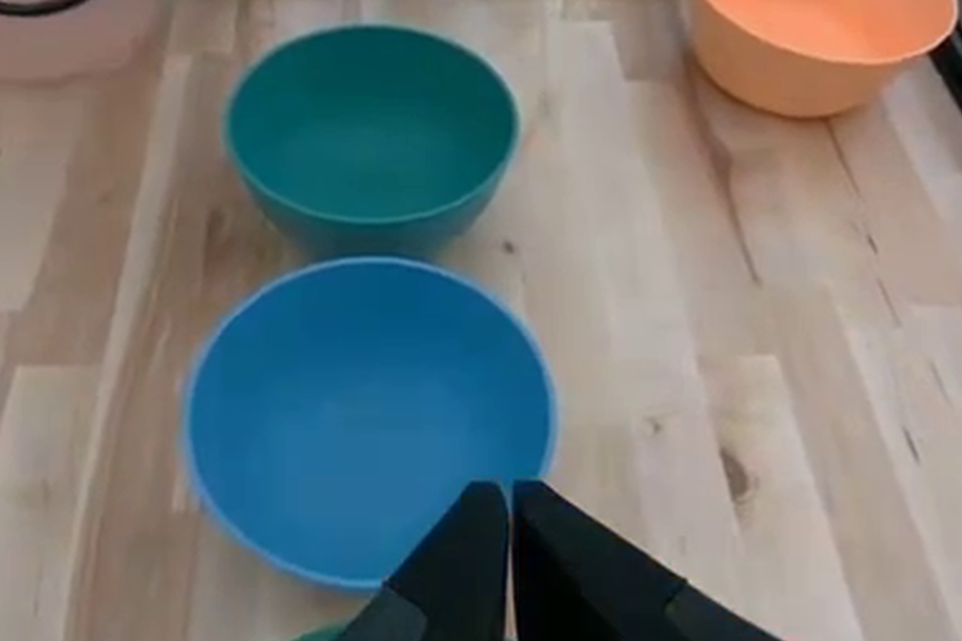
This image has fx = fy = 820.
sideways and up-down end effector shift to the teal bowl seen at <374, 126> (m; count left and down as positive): 0.040, -0.023
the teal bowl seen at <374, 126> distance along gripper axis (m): 0.405
